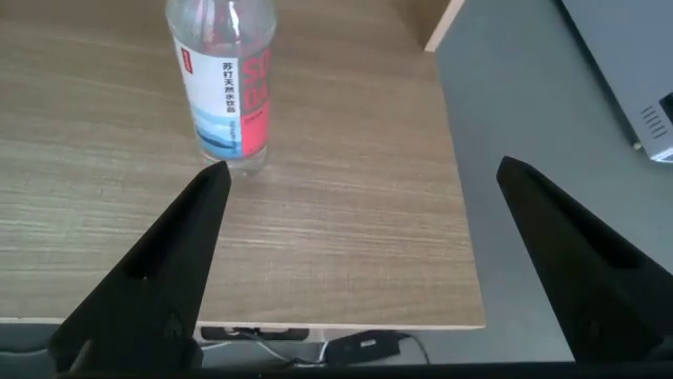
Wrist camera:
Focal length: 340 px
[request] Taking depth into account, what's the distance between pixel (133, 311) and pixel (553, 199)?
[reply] My estimate is 10.8 cm.
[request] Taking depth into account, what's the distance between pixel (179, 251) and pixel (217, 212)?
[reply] My estimate is 2.6 cm.
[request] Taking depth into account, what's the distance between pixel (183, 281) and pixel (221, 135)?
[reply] My estimate is 16.8 cm.
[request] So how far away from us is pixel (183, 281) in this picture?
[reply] 8.4 cm from the camera.
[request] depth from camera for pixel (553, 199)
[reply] Maybe 9.3 cm.
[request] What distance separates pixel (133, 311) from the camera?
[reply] I'd say 6.8 cm.
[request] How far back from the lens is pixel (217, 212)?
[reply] Approximately 10.9 cm.
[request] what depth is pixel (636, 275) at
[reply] About 7.3 cm.
